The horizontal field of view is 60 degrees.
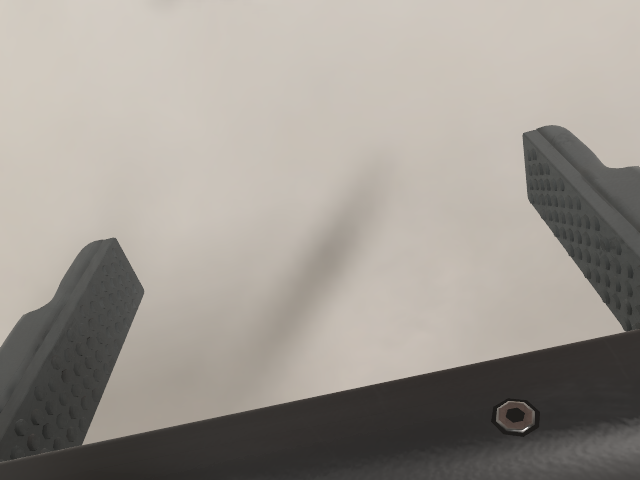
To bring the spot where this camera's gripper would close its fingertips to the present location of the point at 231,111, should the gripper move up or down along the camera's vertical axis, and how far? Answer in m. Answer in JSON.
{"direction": "up", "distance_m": 0.048}

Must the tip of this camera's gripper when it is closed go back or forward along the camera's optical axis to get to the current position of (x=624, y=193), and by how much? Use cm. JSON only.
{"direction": "back", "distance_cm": 4.7}

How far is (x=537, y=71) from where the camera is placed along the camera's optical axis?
22.8 cm

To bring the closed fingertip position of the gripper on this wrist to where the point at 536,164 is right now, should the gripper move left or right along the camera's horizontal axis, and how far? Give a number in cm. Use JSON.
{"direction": "right", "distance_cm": 5.3}

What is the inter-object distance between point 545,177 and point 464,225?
0.14 m

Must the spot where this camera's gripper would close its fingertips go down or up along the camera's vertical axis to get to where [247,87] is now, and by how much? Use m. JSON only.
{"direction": "up", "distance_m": 0.057}

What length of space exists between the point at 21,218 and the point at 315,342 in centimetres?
15.7

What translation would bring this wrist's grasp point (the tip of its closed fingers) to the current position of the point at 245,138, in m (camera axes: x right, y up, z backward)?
(-0.032, 0.038, -0.088)

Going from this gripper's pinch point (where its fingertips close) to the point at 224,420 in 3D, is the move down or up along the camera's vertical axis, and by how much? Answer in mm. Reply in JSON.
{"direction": "down", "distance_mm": 28}

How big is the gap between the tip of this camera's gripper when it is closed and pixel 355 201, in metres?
0.11

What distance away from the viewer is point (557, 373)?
6.0 cm

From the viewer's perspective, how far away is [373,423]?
61 mm

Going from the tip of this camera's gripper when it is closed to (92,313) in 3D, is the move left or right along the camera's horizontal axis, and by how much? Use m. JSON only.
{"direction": "left", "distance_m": 0.054}

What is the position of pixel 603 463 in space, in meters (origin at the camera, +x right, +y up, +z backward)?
(0.026, -0.020, -0.051)

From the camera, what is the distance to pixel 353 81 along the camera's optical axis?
22.9 centimetres

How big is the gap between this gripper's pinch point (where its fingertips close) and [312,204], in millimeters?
106

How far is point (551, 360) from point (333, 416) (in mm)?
25

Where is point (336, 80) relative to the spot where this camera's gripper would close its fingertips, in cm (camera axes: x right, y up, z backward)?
(0.7, 5.9, -7.6)

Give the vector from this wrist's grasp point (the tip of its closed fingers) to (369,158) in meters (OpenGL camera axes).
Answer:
(0.022, 0.030, -0.094)

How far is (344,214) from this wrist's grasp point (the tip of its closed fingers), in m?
0.11
